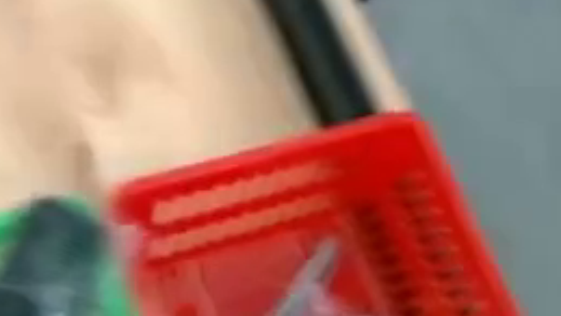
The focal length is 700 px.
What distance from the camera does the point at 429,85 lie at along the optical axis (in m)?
1.394

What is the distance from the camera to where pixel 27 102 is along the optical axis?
0.902 ft

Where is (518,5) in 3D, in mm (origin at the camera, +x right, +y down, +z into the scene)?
(474, -304, 1563)

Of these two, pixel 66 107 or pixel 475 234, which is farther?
pixel 66 107

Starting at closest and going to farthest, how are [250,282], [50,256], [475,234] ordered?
[50,256], [475,234], [250,282]

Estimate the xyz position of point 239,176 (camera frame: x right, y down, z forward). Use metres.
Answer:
(-0.014, 0.006, 0.232)

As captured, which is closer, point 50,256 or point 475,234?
point 50,256

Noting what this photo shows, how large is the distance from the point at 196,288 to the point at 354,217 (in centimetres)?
7.0

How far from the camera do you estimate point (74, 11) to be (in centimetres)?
30.0

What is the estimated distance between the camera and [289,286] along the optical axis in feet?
0.885

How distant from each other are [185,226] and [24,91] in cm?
9.3

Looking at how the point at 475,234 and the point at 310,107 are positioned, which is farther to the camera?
the point at 310,107

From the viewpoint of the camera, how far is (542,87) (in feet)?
4.830

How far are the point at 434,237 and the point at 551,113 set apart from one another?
1280 mm

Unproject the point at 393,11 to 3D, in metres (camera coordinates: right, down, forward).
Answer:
(0.210, -0.279, 1.456)

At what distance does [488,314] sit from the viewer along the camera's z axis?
0.239 meters

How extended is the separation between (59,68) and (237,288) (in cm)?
11.7

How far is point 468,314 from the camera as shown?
0.806 ft

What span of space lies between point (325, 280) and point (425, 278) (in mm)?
37

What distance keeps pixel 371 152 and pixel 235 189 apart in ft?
0.171

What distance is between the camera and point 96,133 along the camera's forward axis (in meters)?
0.278

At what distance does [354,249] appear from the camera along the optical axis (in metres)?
0.282

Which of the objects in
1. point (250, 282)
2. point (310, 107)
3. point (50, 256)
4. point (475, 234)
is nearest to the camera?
point (50, 256)
